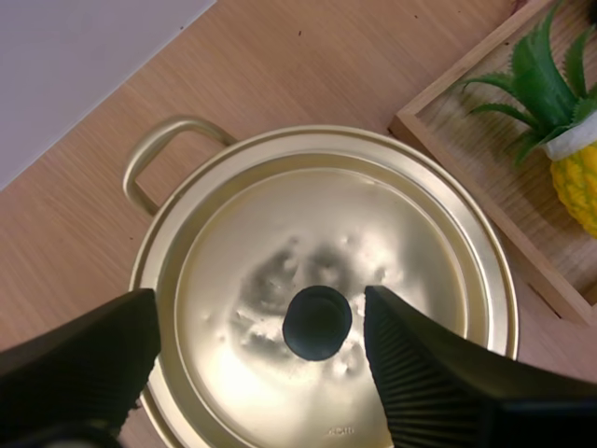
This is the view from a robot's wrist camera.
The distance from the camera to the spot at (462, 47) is 239 mm.
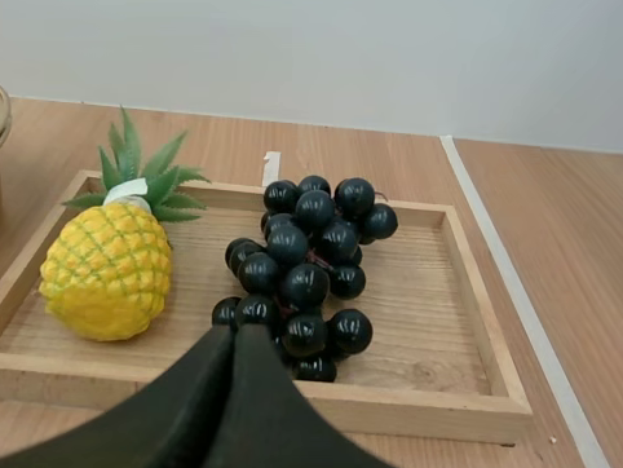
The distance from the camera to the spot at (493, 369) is 254 mm.
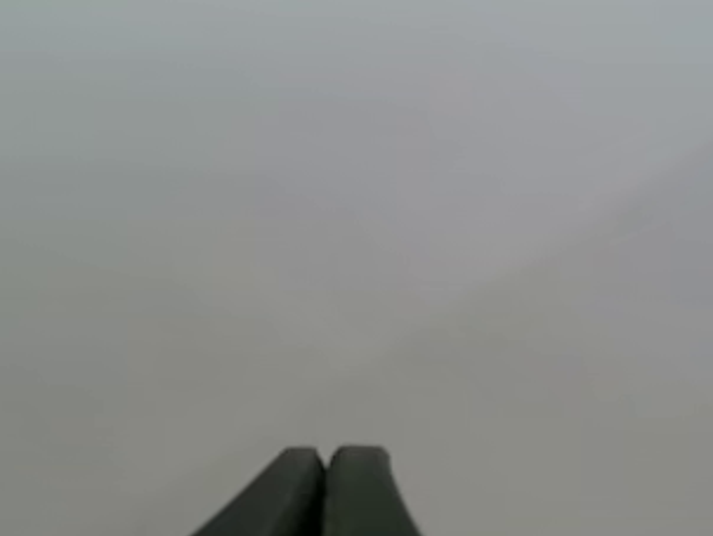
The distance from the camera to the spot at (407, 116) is 318 mm.
